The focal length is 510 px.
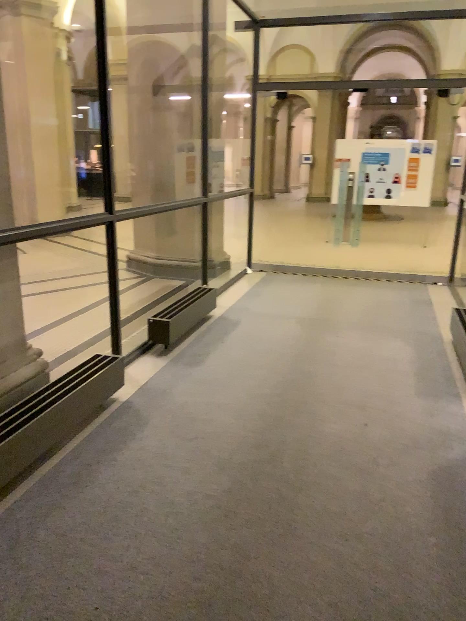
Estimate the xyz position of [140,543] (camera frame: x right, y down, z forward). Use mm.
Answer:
(-376, 987, 2119)

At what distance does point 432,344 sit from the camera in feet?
14.7

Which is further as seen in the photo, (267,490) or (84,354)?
(84,354)

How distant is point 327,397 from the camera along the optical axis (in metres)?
3.45

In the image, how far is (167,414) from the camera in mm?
3197

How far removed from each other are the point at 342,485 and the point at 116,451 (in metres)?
1.20

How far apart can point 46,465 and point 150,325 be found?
1751mm

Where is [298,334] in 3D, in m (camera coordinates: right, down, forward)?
(0.60, 0.28, 4.64)

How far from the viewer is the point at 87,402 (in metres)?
3.06

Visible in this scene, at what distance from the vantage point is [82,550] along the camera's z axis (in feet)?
6.80

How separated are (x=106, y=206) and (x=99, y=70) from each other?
2.82 feet

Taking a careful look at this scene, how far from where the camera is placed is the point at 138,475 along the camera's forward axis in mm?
2578

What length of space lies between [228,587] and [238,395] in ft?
5.34

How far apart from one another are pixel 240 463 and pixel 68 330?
8.49ft

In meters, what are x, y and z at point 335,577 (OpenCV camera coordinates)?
(0.39, 1.04, 1.96)

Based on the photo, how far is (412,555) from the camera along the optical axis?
2.08 m

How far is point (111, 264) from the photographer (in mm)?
3629

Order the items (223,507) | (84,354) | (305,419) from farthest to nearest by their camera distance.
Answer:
(84,354) > (305,419) > (223,507)

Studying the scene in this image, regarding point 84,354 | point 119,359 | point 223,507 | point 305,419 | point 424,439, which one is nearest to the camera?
point 223,507

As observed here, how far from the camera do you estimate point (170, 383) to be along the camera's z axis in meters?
3.64

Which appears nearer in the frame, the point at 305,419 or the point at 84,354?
the point at 305,419

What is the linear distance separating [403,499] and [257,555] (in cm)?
79
